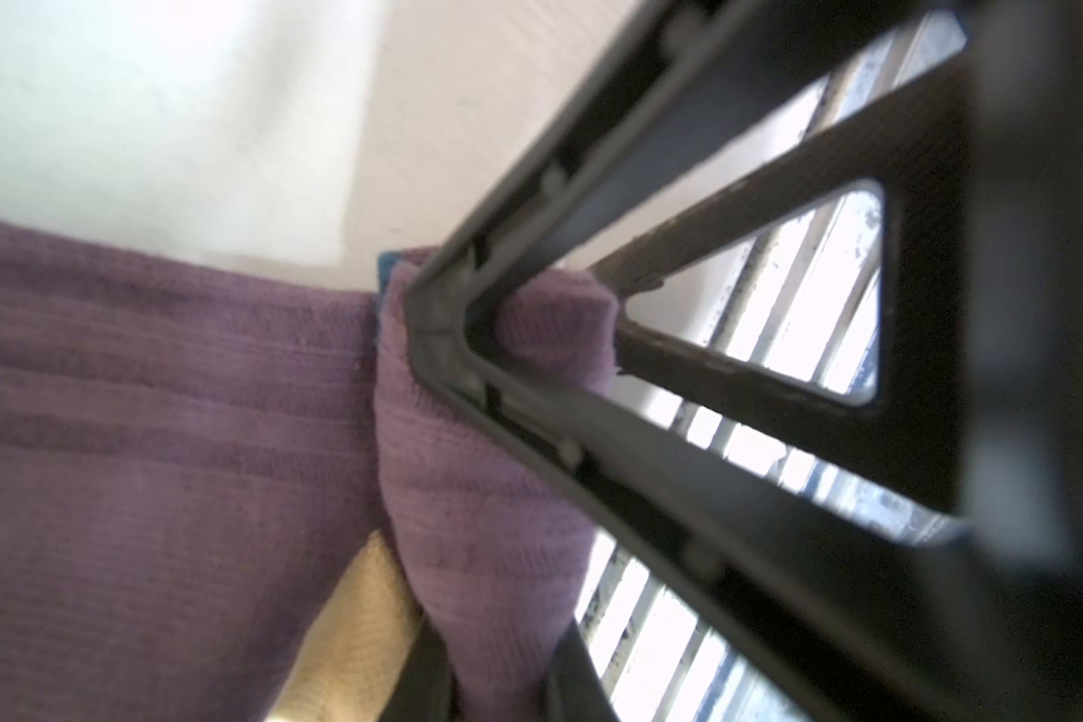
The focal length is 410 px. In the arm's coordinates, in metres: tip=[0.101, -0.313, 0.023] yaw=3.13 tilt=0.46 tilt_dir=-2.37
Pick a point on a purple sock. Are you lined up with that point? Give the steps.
Purple sock: at (106, 442)
Where the gripper would land: (480, 564)
Gap right in the image ≈ -0.072 m
Gap up in the image ≈ 0.040 m
Image right, in the arm's axes = (cos(yaw), sin(yaw)) = (cos(3.13), sin(3.13)) = (-1.000, 0.012)
Image up, in the arm's axes = (-sin(yaw), cos(yaw)) = (-0.012, -1.000)
Move = gap right × image right + gap up × image up = -0.072 × (-1.000, 0.012) + 0.040 × (-0.012, -1.000) = (0.072, -0.041) m
New position = tip + move = (0.101, -0.313) + (0.072, -0.041) = (0.173, -0.354) m
Distance to move = √(0.072² + (-0.041)²) = 0.083 m
Lined up (within 0.02 m)? 0.083 ≥ 0.02, so no
